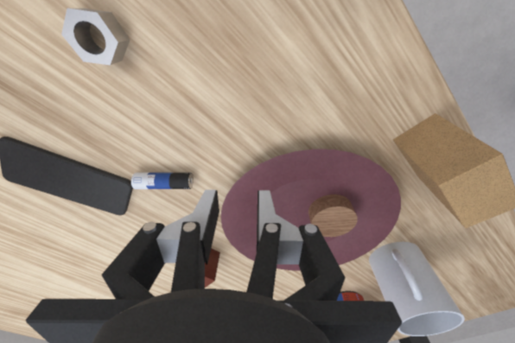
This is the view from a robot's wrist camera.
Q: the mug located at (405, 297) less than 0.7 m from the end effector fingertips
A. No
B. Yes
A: B.
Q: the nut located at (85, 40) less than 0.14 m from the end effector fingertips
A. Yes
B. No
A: B.
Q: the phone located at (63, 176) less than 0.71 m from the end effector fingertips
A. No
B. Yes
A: B.
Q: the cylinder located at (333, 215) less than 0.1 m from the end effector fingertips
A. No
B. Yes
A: A.
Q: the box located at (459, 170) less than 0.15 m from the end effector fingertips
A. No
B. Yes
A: A.
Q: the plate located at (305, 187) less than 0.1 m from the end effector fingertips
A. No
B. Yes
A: A.
